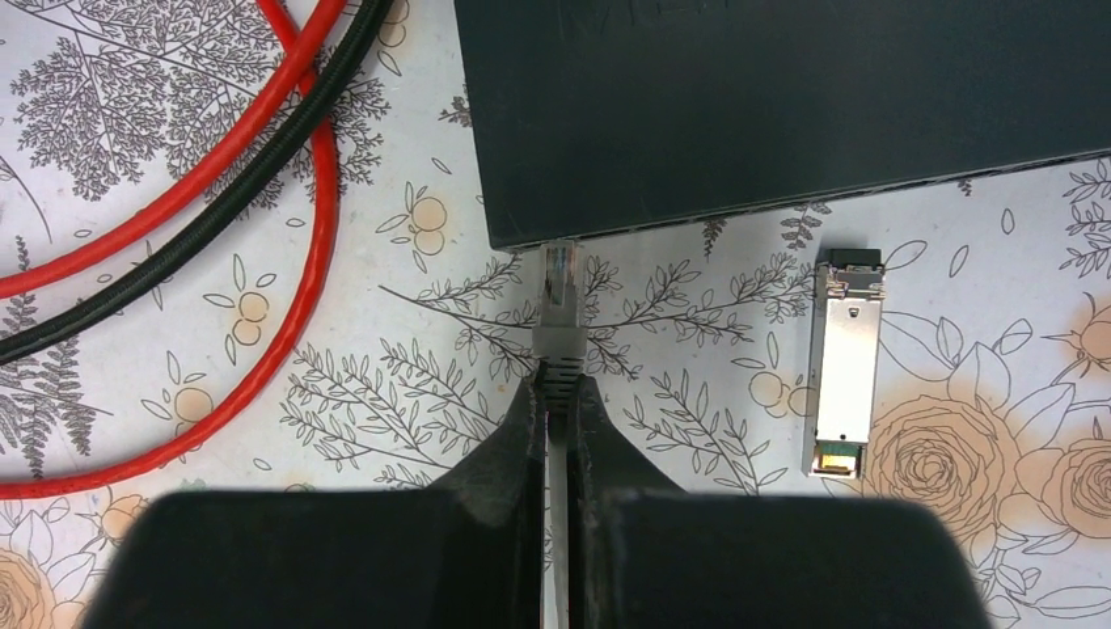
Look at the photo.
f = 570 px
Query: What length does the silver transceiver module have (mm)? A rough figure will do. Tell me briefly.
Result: From one end to the other, the silver transceiver module is roughly 58 mm.
